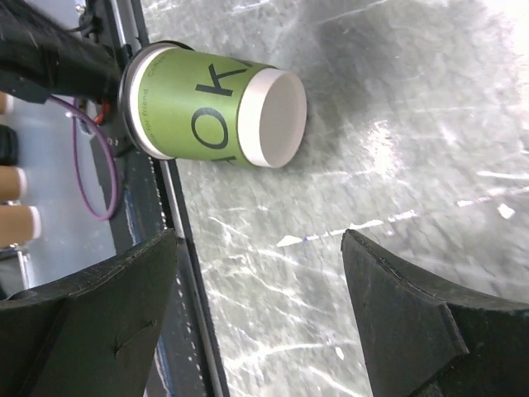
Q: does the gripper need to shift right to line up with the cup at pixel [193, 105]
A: no
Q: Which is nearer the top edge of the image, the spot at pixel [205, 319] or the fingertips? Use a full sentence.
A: The fingertips are nearer the top of the image than the spot at pixel [205, 319].
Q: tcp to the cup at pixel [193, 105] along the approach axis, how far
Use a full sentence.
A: Along the gripper's pointing direction, the cup at pixel [193, 105] lies ahead of the fingertips by 91 mm.
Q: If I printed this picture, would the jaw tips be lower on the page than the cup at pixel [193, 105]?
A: Yes.
